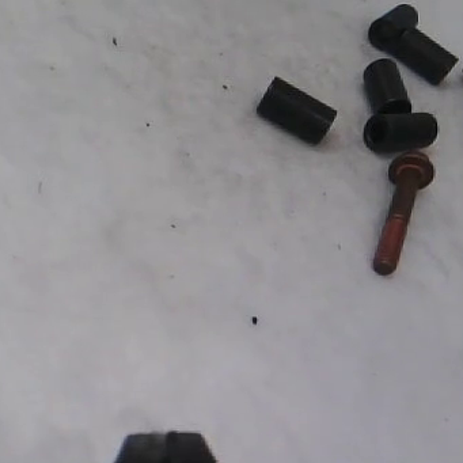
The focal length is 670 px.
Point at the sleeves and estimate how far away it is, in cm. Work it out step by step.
Pixel: (296, 110)
Opposite edges: (265, 94), (327, 130)
Span in the image = √((327 - 265)² + (130 - 94)²) = 72 px
True span ≈ 3.3 cm
Distance from the camera = focal length × true span / span in the image = 670 × 3.3 / 72 = 30.7 cm
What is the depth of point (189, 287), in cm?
23.7
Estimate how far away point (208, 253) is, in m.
0.250
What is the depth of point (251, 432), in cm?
21.0
